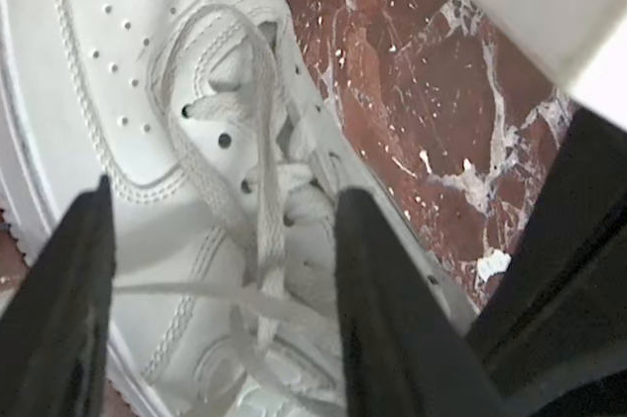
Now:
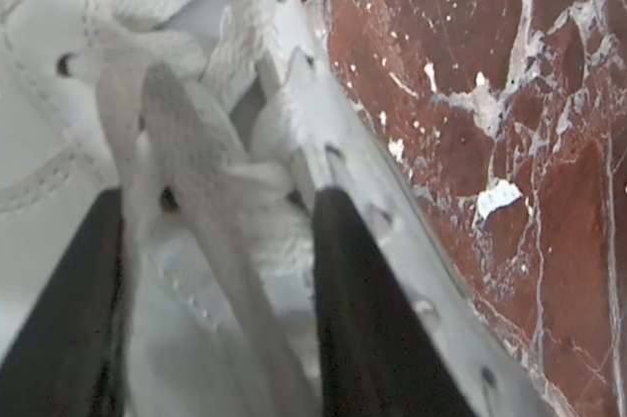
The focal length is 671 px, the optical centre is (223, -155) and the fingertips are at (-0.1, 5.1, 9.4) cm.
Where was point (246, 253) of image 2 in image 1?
[289, 213]
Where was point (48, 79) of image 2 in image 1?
[177, 120]
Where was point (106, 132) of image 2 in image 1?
[206, 149]
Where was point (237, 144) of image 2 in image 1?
[280, 152]
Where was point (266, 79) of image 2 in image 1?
[292, 115]
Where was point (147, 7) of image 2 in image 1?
[226, 77]
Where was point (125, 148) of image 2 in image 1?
[217, 157]
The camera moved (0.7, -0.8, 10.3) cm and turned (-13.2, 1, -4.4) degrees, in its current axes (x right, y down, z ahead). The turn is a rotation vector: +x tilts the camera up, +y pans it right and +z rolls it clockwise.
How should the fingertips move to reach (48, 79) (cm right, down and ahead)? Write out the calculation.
Same point in image 1: (177, 120)
Lens distortion: small, but non-square pixels can throw off triangulation
Depth ≈ 10.0 cm
Right of the camera ≈ -2.6 cm
Down from the camera ≈ 3.3 cm
From the fingertips = (right, down, depth) - fingertips = (-2.6, 3.3, 10.0) - (-0.1, 5.1, 9.4) = (-2.5, -1.8, 0.6) cm
Between the fingers? maybe
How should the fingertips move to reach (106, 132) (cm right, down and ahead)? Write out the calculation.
Same point in image 1: (206, 149)
Lens distortion: small, but non-square pixels can throw off triangulation
Depth ≈ 9.8 cm
Right of the camera ≈ -1.7 cm
Down from the camera ≈ 3.9 cm
From the fingertips = (right, down, depth) - fingertips = (-1.7, 3.9, 9.8) - (-0.1, 5.1, 9.4) = (-1.6, -1.2, 0.4) cm
Between the fingers? maybe
